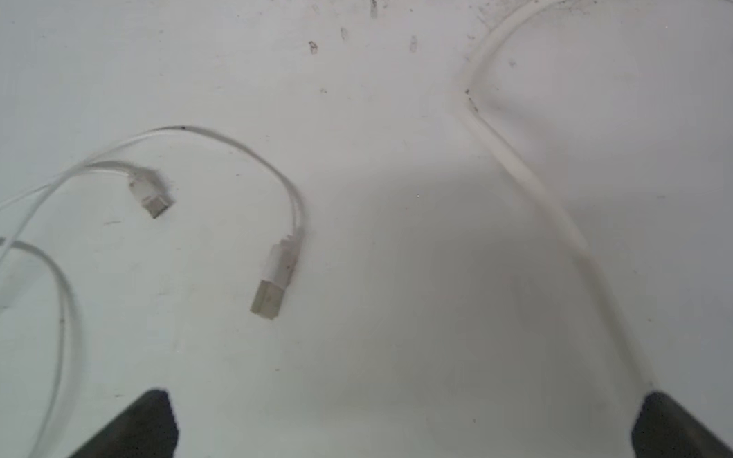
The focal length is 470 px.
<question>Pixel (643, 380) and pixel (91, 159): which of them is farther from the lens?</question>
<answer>pixel (91, 159)</answer>
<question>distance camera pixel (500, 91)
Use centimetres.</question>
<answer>22.1 centimeters</answer>
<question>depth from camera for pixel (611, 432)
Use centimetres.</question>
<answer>17.1 centimeters</answer>
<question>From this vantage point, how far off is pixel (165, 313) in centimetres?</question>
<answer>21.3 centimeters</answer>
